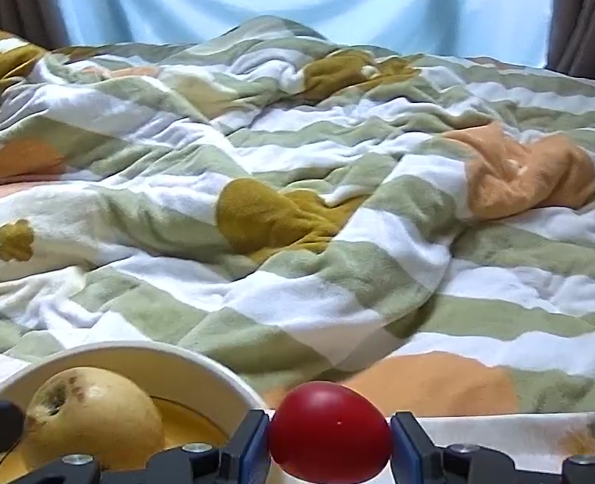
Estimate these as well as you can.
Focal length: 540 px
range to pixel (3, 343)	59.6 centimetres
depth at pixel (312, 450)	12.6 centimetres
pixel (114, 358) camera depth	28.4 centimetres
pixel (236, 452) or pixel (27, 48) farther away	Pixel (27, 48)
